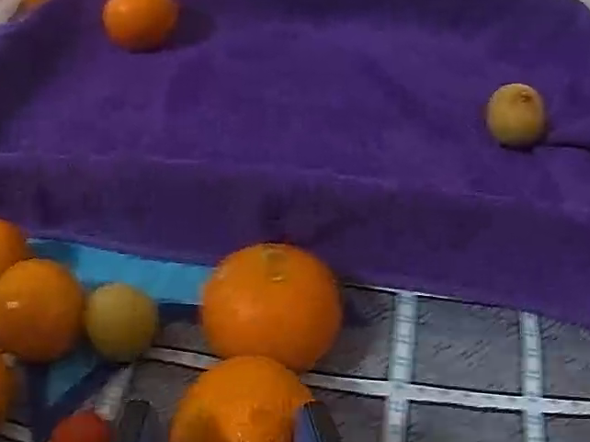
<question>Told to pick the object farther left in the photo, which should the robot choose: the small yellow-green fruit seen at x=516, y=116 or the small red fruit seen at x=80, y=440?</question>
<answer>the small red fruit</answer>
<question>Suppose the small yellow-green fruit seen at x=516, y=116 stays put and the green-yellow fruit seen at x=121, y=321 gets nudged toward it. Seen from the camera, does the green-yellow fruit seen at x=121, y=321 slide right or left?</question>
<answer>right</answer>
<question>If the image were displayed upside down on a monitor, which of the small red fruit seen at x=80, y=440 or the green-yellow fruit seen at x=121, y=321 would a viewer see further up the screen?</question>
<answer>the small red fruit</answer>
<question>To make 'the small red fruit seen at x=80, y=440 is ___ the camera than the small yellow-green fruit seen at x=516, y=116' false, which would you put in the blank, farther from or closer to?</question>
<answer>farther from</answer>
